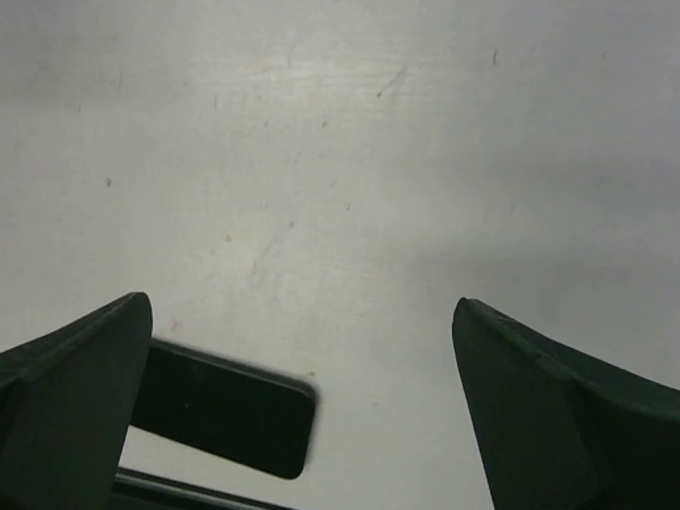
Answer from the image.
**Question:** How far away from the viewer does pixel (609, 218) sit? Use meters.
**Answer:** 0.289

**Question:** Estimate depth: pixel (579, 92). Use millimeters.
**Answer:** 278

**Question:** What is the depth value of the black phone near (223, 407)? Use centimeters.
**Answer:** 35.6

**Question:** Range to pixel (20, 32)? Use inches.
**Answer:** 13.0

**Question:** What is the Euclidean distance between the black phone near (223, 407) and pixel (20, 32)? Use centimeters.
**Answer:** 29.0

